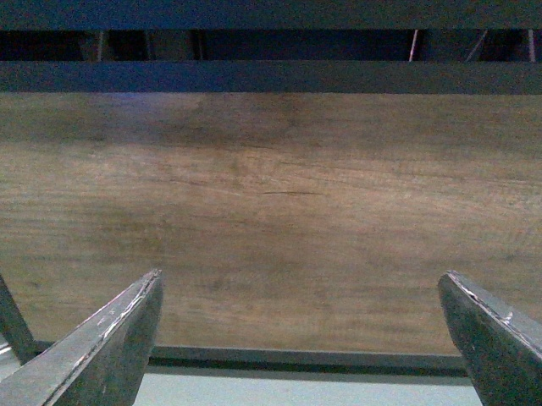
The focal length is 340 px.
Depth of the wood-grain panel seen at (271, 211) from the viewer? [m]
0.415 m

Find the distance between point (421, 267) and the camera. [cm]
45.3 cm

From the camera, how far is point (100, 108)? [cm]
36.1 cm

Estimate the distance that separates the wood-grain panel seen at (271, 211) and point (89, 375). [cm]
35.2 cm

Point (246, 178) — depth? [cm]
39.5 cm

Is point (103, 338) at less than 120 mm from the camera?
yes

